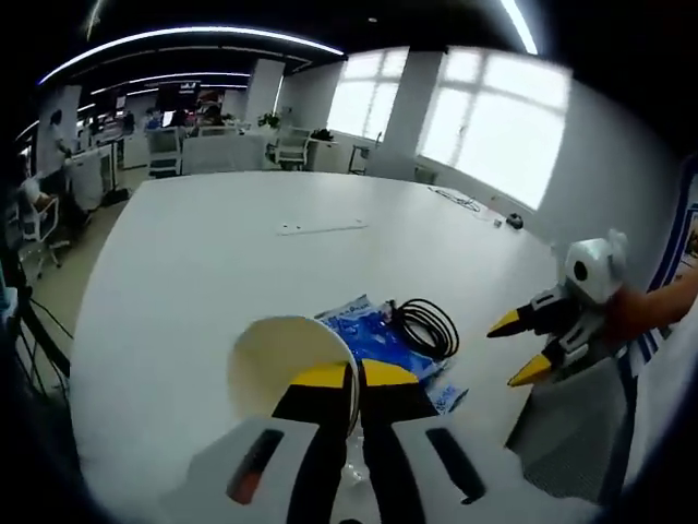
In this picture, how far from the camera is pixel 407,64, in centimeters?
237.0cm
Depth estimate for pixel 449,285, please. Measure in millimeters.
491mm
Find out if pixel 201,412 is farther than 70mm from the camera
yes
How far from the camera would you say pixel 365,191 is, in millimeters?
997mm
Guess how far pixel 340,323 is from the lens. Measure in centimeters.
29.5cm
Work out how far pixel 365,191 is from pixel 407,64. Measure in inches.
115.8in
